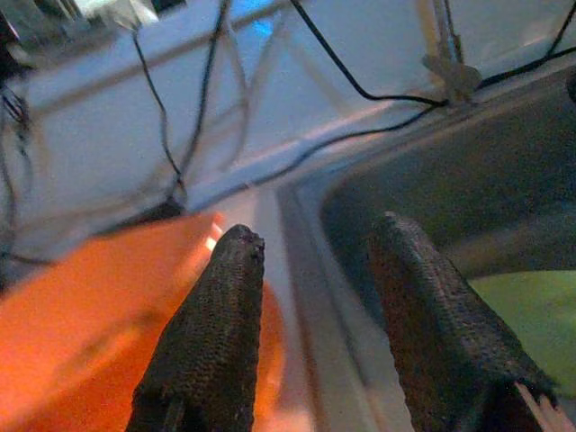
- Estimate the camera's range to the spot at pixel (247, 413). Answer in a sentence.
- The spot at pixel (247, 413) is at a depth of 2.8 in.
- depth of the spot at pixel (427, 105)
Answer in a sentence.
- Along the camera's viewing axis, the spot at pixel (427, 105) is 19.1 in out.
- Estimate the distance that separates the spot at pixel (459, 106) and the spot at pixel (395, 67). Reply in plain English.
- Straight-line distance, the spot at pixel (459, 106) to the spot at pixel (395, 67): 4.0 in.
- Guess how far the spot at pixel (459, 106) is from the lens. Answer in a sentence.
- Looking through the camera, the spot at pixel (459, 106) is about 17.8 in away.
- What is the depth value of the spot at pixel (511, 42)? Answer in a sentence.
- The depth of the spot at pixel (511, 42) is 19.3 in.
- What's the range from the camera to the spot at pixel (519, 93)? Answer in a sentence.
- Along the camera's viewing axis, the spot at pixel (519, 93) is 17.0 in out.
- Please report the distance between the lens and the spot at pixel (395, 67). Answer in a sentence.
- The depth at the spot at pixel (395, 67) is 19.0 in.
- The spot at pixel (362, 121) is how far from the spot at pixel (519, 93)? Answer in a sentence.
- As the crow flies, the spot at pixel (519, 93) to the spot at pixel (362, 121) is 7.5 in.
